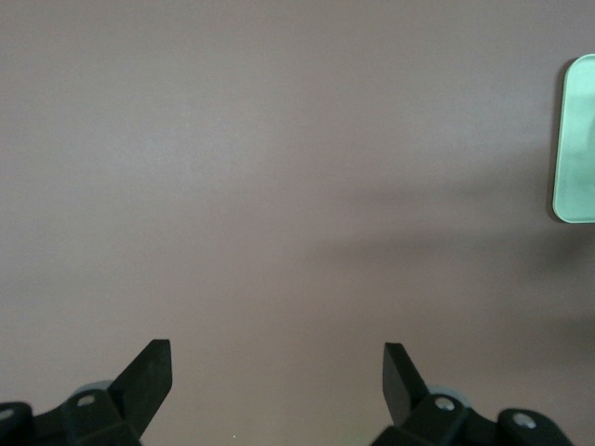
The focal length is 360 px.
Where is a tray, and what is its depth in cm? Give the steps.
Location: (578, 139)
Edges: (573, 62), (573, 223)
Size in pixels = 223 - 62 = 161 px
Real size ≈ 25.9 cm
Depth = focal length × real size / size in pixels = 360 × 25.9 / 161 = 57.9 cm
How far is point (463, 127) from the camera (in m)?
0.581
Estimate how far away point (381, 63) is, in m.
0.564
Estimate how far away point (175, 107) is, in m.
0.568
